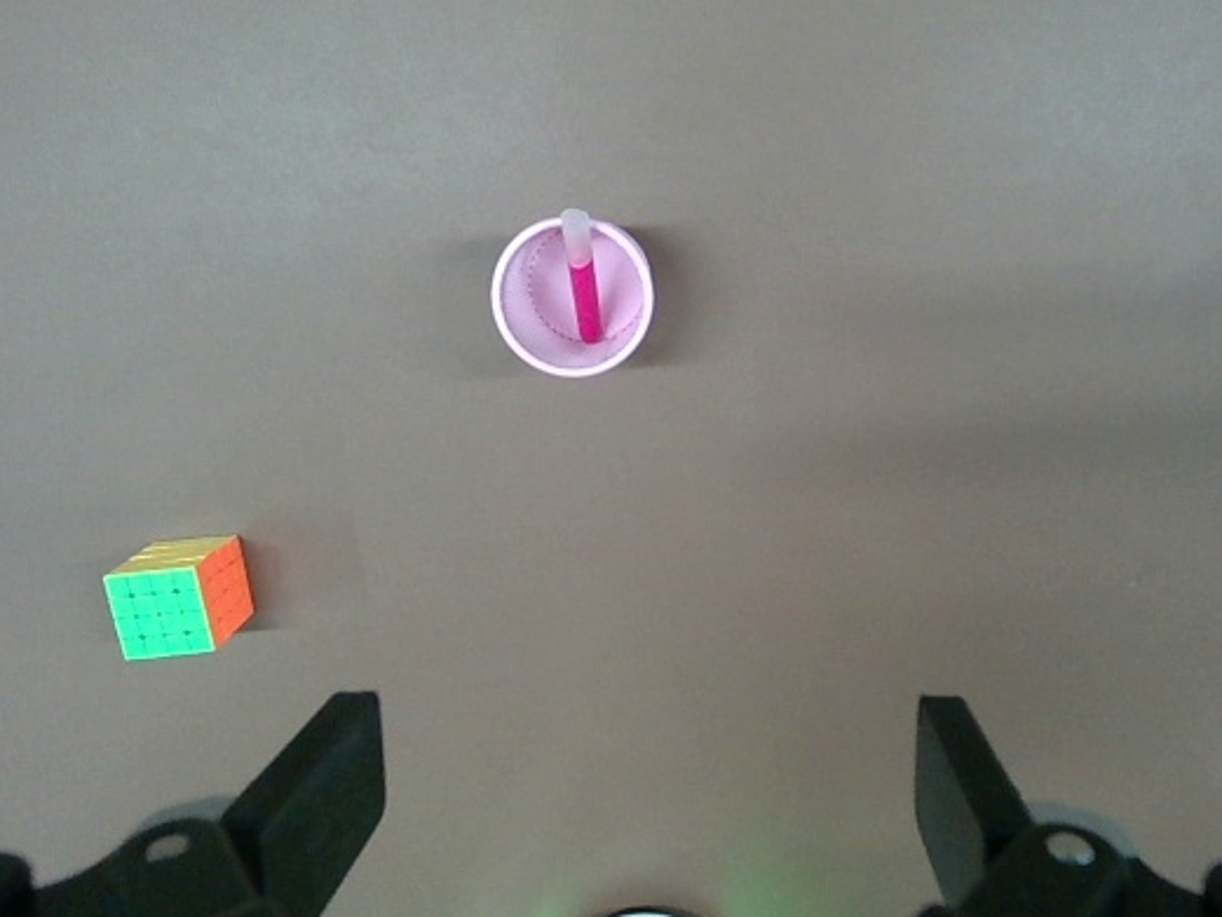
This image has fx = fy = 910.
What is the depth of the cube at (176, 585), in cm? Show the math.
Physical span ≈ 7.7 cm
Edges: (168, 542), (190, 653)
Apparent span = √((190 − 168)² + (653 − 542)²) = 113 px
Distance from the camera = focal length × physical span ÷ apparent span = 910 × 7.7 ÷ 113 = 62.0 cm
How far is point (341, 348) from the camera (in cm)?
60.4
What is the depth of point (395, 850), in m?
0.688
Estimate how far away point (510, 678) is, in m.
0.660
